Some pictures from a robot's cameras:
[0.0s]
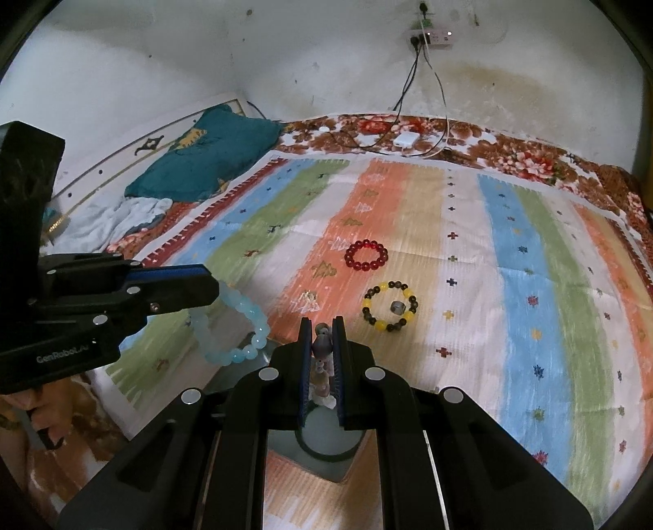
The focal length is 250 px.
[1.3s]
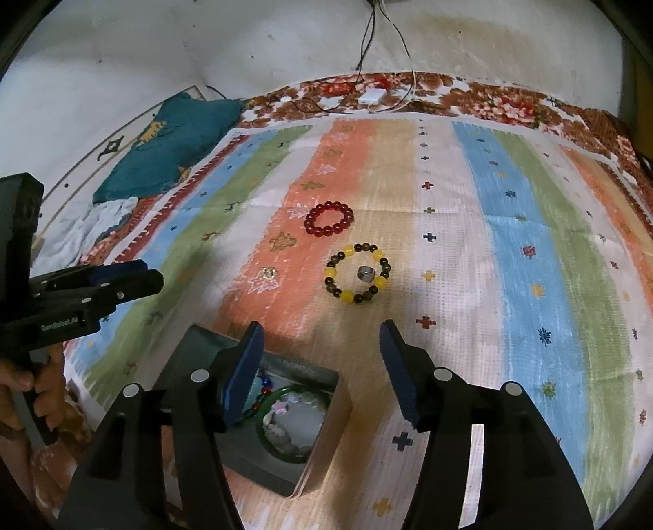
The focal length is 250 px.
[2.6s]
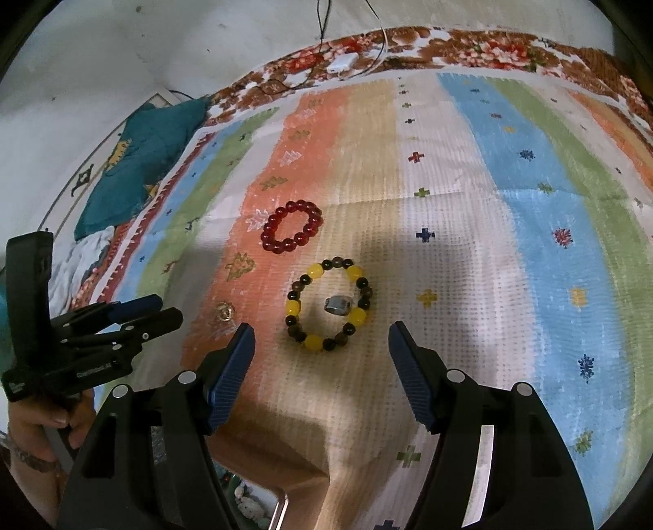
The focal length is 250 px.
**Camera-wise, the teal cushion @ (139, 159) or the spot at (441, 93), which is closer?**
The spot at (441, 93)

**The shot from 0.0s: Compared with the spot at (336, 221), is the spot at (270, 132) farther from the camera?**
Yes

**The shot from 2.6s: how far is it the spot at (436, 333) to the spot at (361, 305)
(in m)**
Around 0.061 metres

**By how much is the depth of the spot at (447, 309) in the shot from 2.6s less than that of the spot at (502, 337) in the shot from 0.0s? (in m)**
0.084 metres

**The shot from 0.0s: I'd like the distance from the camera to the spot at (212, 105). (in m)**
Around 0.933 metres

